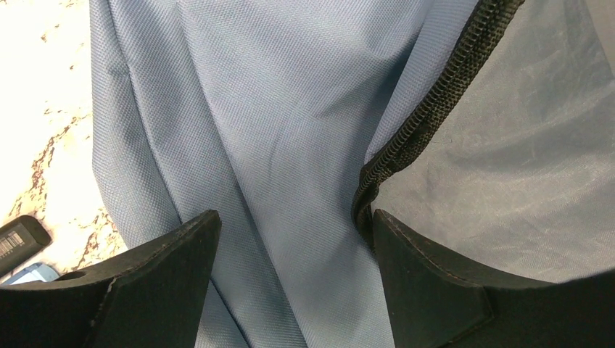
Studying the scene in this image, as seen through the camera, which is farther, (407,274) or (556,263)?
(556,263)

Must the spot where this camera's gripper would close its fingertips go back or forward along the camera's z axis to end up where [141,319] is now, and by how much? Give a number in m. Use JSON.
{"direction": "back", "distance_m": 0.070}

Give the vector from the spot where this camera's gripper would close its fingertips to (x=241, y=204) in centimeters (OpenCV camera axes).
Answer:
(-2.8, -0.5, 1.3)

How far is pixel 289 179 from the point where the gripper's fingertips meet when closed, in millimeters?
20

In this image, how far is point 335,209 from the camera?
16.0cm

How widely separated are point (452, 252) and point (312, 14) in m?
0.120

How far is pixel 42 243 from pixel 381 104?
0.223 meters

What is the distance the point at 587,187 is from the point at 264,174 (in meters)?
0.165

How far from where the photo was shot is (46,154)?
19.6 centimetres

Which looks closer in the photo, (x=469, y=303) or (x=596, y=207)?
(x=469, y=303)

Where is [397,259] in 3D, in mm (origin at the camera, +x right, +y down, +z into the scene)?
(30, 29, 109)

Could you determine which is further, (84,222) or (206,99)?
(84,222)

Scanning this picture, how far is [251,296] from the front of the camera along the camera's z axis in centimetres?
16.5

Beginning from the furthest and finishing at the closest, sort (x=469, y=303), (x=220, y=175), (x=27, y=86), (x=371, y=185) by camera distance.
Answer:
(x=27, y=86) > (x=220, y=175) > (x=371, y=185) > (x=469, y=303)

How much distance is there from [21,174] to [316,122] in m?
0.192

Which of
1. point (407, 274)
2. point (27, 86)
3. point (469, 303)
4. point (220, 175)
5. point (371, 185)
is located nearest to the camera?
point (469, 303)

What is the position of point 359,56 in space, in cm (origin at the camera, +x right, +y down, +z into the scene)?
(2.2, -5.6, 14.4)

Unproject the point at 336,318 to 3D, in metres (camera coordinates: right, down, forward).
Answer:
(0.014, 0.075, 0.166)

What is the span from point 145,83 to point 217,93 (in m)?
0.033

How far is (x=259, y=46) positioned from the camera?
0.150 meters

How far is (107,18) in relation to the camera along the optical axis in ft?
0.475

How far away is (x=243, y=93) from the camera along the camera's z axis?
15.4 centimetres

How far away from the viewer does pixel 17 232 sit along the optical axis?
190mm

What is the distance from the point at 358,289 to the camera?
0.535 ft

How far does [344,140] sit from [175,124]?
8.4 cm

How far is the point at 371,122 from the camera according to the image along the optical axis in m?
0.157

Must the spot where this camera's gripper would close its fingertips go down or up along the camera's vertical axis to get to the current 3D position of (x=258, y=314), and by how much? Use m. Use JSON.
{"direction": "down", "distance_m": 0.054}
